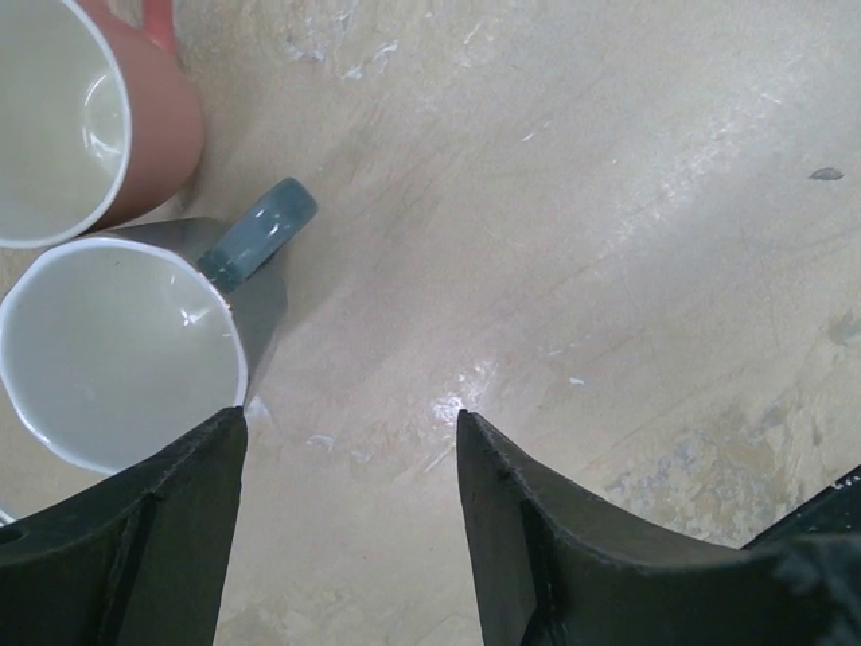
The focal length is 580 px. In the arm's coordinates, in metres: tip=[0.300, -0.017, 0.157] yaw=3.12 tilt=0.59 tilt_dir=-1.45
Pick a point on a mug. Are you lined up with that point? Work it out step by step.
Mug: pixel (34, 111)
Going straight down, the gripper lands at: (389, 301)
Gap right in the image ≈ -0.136 m
Gap up in the image ≈ 0.084 m
Image right, in the arm's axes = (cos(yaw), sin(yaw)) = (cos(3.12), sin(3.12)) = (-1.000, 0.022)
Image up, in the arm's axes = (-sin(yaw), cos(yaw)) = (-0.022, -1.000)
Move = gap right · image right + gap up · image up = -0.136 · (-1.000, 0.022) + 0.084 · (-0.022, -1.000) = (0.134, -0.087) m
New position = tip + move = (0.300, -0.017) + (0.134, -0.087) = (0.434, -0.104) m
Length of the move = √(0.134² + (-0.087)²) = 0.160 m
Lined up (within 0.02 m)? 0.160 ≥ 0.02, so no
